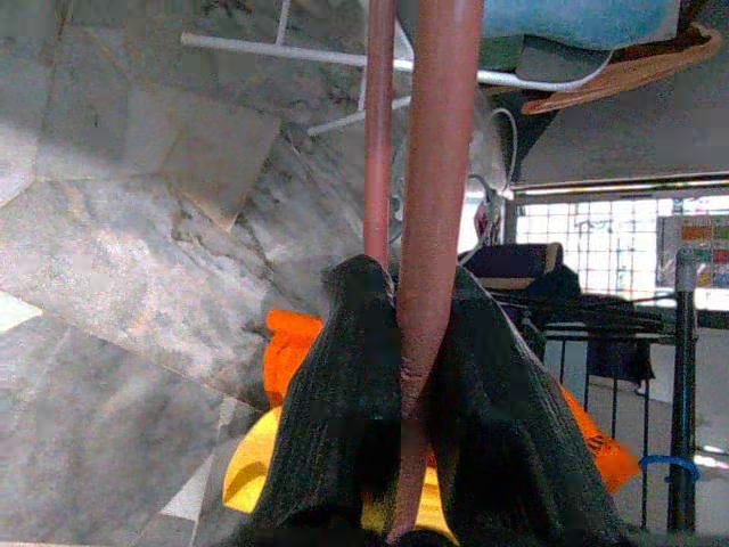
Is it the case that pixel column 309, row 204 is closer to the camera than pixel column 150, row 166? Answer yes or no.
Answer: No.
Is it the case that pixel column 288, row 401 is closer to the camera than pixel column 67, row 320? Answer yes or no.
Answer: Yes.
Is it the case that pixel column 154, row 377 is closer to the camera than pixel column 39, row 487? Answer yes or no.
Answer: No.
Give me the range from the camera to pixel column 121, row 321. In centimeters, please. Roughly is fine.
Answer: 78 centimeters.
